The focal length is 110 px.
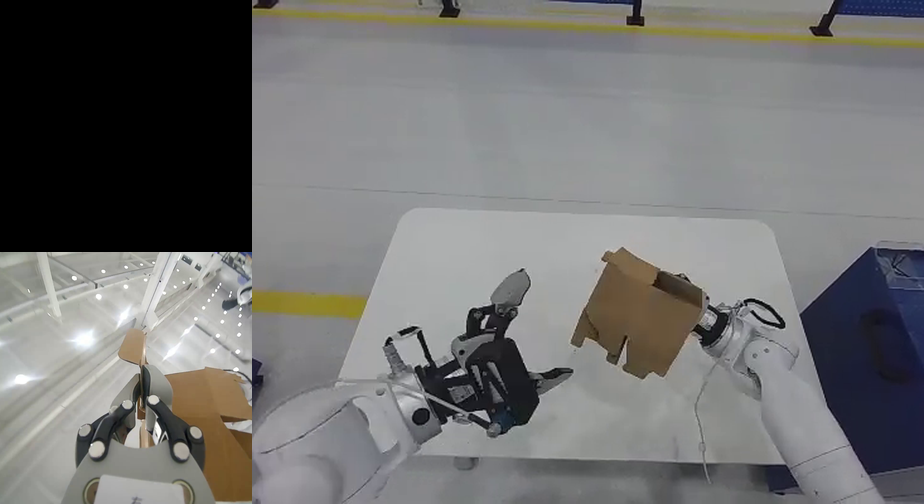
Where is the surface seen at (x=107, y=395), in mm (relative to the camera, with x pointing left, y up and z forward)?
(630, -640, 4255)

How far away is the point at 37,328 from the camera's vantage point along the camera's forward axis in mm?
3554

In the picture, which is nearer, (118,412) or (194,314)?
(118,412)

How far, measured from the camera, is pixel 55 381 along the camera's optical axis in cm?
369.5

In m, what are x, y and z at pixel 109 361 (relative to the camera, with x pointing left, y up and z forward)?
(0.599, 0.672, 4.545)

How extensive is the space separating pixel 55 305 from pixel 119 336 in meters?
2.55

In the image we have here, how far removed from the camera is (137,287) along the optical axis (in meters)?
5.50

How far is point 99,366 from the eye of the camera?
14.496 ft

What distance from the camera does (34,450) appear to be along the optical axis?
3169mm

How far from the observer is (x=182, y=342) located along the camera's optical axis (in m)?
5.09

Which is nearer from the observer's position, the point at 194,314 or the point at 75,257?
the point at 75,257

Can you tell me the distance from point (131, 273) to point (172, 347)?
3.94 m

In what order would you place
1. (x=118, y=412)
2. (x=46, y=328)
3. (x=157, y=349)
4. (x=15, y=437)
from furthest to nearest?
(x=157, y=349)
(x=46, y=328)
(x=15, y=437)
(x=118, y=412)

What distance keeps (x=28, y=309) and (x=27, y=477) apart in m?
4.68

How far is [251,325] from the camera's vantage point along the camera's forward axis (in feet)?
15.07

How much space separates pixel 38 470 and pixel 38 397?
1.94 metres

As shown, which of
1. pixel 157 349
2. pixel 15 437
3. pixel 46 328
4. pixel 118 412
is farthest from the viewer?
pixel 157 349

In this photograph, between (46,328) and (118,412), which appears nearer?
(118,412)

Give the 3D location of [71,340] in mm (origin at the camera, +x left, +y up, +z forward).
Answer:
(1811, 1260, 3925)

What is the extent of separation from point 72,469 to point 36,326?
429.6 cm

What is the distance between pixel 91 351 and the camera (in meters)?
4.30

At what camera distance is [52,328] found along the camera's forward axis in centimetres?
376.6

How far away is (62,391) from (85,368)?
1082 mm
